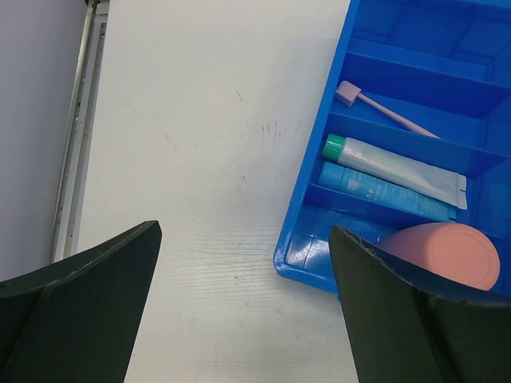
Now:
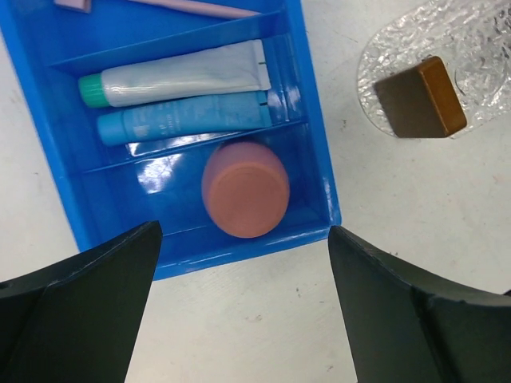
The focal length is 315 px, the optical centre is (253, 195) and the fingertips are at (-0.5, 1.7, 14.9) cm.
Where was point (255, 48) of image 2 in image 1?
[460, 179]
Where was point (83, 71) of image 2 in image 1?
[334, 131]
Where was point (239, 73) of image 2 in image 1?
[444, 187]
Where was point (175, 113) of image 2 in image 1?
[385, 187]
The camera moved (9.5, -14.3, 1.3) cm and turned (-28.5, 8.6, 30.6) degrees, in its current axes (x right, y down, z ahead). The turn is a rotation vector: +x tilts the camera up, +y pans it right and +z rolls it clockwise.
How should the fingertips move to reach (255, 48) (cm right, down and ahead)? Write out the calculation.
Match in image 1: (460, 179)
Lens distortion: small
Corrected for the turn = (460, 179) rotated by (28.5, -8.6, -30.6) degrees = (354, -99)
Shift in y = -99 - 48 = -147 px
Pixels from centre = -99 - 195 = -294 px
Depth = (focal length * move down - pixels from centre * move ahead) / shift = (315 * (-14.3) - (-294) * 1.3) / (-147) = (-4504.5 - (-382.2)) / (-147) = -4122.3 / (-147) = 28.0 cm
Right of the camera = (x - centre x) * depth / focal length = (255 - 253) * 28.0 / 315 = 0.2 cm
Down from the camera = (y - centre y) * depth / focal length = (48 - 195) * 28.0 / 315 = -13.1 cm
Offset = (right, down, depth) - fingertips = (0.2, -13.1, 28.0) - (-0.5, 1.7, 14.9) = (0.7, -14.8, 13.1) cm
If I closed now, would that point be between the fingertips? no
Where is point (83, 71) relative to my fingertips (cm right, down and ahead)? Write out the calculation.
Match in image 1: (334, 131)
Lens distortion: small
Corrected for the turn = (334, 131) rotated by (28.5, -8.6, -30.6) degrees = (198, -90)
Shift in y = -90 - 71 = -161 px
Pixels from centre = -90 - 195 = -285 px
Depth = (focal length * move down - pixels from centre * move ahead) / shift = (315 * (-14.3) - (-285) * 1.3) / (-161) = (-4504.5 - (-370.5)) / (-161) = -4134 / (-161) = 25.7 cm
Right of the camera: about -14.1 cm
Down from the camera: about -10.2 cm
Offset = (right, down, depth) - fingertips = (-14.1, -10.2, 25.7) - (-0.5, 1.7, 14.9) = (-13.6, -11.9, 10.8) cm
If I closed now, would that point be between the fingertips? no
